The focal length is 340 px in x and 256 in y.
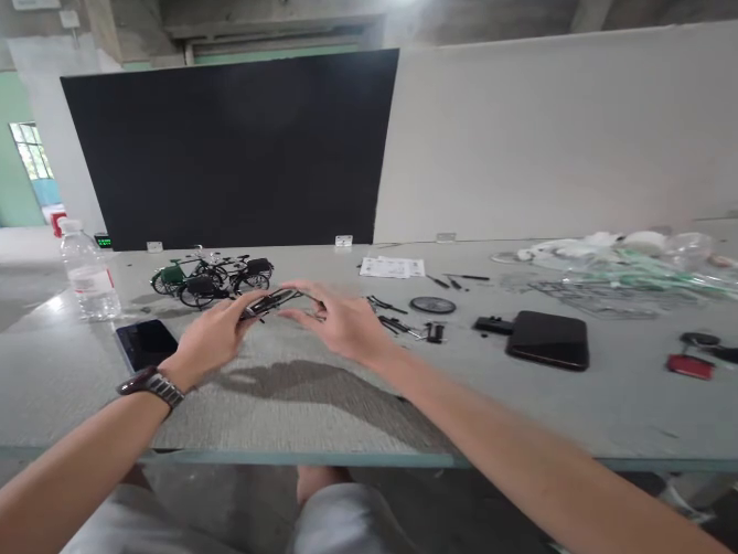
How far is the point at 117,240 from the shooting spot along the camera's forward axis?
2.759ft

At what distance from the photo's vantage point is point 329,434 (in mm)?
334

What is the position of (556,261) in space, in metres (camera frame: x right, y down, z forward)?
(0.382, -0.042, 0.968)

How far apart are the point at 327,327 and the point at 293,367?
100mm

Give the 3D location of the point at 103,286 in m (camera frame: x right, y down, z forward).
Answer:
(-0.419, 0.020, 0.455)

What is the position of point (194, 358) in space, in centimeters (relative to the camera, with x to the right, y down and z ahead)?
(-18.5, 12.2, 34.3)

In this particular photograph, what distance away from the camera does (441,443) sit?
0.356 meters

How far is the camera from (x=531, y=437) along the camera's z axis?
1.108 ft

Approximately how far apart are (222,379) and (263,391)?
54 mm

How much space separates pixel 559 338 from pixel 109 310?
68.5cm

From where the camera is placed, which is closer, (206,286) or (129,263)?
(206,286)

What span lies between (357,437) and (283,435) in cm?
6.9

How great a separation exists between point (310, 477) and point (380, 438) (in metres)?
0.522

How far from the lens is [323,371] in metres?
0.431

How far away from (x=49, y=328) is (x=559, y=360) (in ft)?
2.412

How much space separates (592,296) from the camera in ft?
2.579

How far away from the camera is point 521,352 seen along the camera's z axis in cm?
54.8

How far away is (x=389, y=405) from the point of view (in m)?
0.396

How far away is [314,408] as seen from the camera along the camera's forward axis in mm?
365
